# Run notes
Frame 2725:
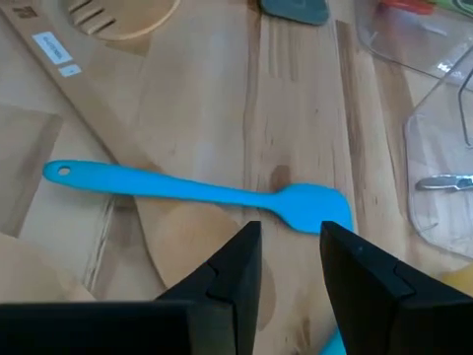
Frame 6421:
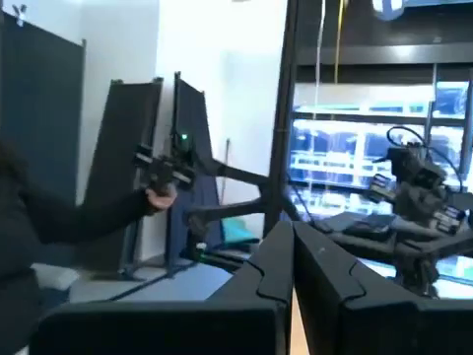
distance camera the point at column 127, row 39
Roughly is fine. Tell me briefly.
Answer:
The point at column 127, row 39 sits about 299 cm away.
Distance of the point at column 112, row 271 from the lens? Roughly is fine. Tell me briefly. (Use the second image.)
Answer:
317 cm.
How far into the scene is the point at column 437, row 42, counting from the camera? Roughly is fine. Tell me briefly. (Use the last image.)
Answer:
It's 271 cm away.
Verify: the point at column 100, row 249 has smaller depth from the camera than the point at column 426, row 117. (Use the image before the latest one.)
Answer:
Yes.
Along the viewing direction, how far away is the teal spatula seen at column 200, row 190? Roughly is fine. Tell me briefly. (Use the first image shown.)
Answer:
It's about 21 cm away.
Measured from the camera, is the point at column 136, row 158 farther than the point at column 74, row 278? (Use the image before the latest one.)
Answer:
Yes.
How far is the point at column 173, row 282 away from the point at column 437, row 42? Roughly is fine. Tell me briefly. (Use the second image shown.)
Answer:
I get 329 cm.
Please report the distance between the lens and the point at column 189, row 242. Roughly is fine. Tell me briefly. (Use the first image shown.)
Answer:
Somewhere near 20 cm.
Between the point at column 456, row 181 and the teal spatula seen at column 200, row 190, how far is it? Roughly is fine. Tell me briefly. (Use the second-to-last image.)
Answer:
I'd say 25 cm.
